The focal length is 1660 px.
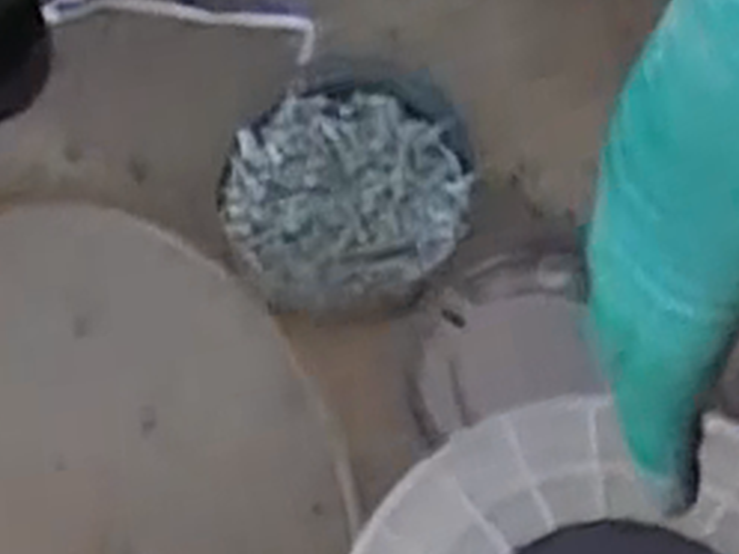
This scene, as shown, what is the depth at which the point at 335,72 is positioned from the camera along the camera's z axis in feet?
2.856

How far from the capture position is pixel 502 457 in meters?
0.577

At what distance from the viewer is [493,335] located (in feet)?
2.734

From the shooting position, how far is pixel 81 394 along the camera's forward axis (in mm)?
835

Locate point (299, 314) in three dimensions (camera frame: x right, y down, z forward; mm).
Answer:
(-35, 18, 822)

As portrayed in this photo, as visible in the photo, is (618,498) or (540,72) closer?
(618,498)

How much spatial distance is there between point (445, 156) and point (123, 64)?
181mm

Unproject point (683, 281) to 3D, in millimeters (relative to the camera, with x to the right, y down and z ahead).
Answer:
(80, 1, 426)

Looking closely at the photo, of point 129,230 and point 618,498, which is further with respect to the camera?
point 129,230

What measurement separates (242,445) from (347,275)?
0.320 feet

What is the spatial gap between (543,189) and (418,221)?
66 mm

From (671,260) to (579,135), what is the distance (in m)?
0.432

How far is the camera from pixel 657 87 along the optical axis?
0.440 m

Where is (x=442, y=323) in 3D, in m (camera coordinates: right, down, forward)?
(0.036, 0.023, 0.828)

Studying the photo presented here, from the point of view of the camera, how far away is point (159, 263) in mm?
859

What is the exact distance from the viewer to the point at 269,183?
0.848 meters

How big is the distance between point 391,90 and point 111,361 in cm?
20.3

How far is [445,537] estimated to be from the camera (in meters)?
0.569

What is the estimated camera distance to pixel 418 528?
0.570 meters

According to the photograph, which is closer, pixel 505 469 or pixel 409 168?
pixel 505 469

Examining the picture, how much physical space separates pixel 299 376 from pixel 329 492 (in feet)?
0.208
